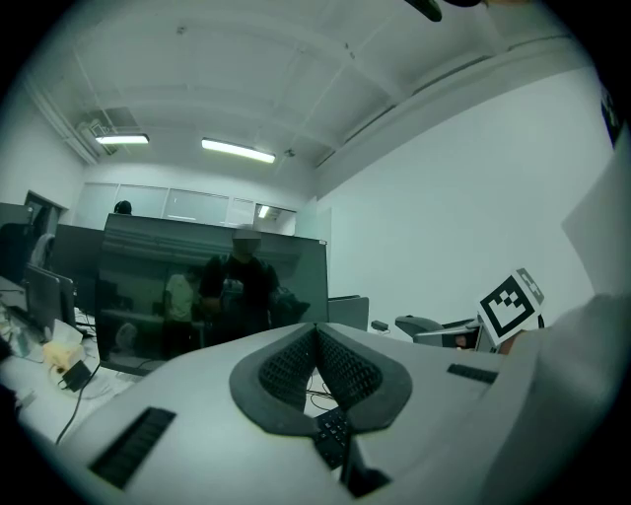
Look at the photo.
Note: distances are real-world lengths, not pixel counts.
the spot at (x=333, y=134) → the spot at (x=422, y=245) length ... 314 cm.
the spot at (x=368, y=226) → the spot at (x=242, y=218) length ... 252 cm.
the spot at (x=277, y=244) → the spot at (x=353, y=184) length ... 231 cm.
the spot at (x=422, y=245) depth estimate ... 133 cm.
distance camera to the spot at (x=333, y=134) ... 291 cm.
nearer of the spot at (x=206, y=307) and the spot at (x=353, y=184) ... The spot at (x=206, y=307).
